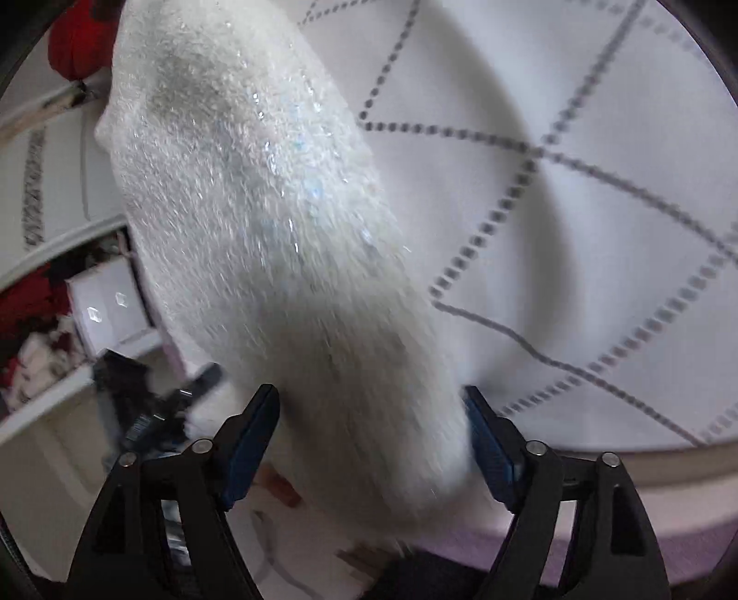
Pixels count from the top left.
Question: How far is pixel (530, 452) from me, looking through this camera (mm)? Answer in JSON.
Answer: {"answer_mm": 65}

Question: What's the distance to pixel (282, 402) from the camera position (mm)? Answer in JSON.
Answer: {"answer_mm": 113}

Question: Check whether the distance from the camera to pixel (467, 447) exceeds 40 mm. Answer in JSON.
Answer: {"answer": true}

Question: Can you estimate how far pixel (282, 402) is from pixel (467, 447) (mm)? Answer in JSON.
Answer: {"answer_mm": 77}

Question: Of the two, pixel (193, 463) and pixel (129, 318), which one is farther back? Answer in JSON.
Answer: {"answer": "pixel (129, 318)"}

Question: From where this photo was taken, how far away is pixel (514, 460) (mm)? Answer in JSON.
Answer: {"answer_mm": 64}

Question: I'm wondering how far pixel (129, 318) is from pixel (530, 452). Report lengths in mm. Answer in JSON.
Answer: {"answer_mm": 1562}

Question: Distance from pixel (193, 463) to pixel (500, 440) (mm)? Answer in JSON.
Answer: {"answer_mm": 90}

